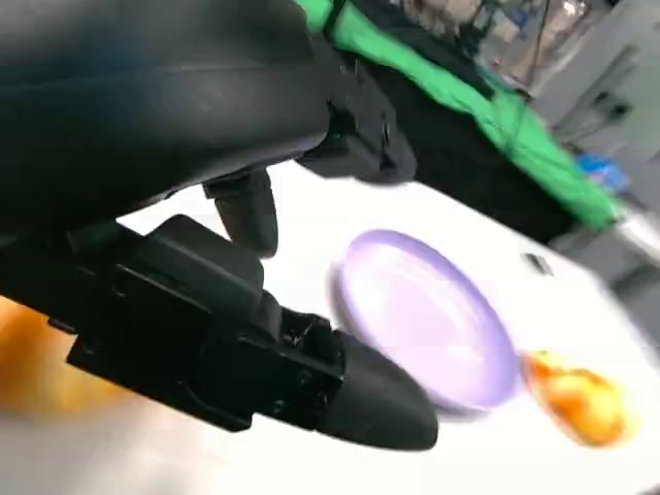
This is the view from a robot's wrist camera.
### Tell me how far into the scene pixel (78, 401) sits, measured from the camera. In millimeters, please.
roughly 189 mm

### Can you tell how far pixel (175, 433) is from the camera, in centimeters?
roughly 20.5 cm

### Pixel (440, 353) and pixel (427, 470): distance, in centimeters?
roughly 11.1 cm

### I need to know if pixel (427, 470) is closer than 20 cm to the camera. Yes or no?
no

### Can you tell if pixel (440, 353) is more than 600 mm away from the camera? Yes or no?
no

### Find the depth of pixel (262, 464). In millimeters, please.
roughly 216 mm

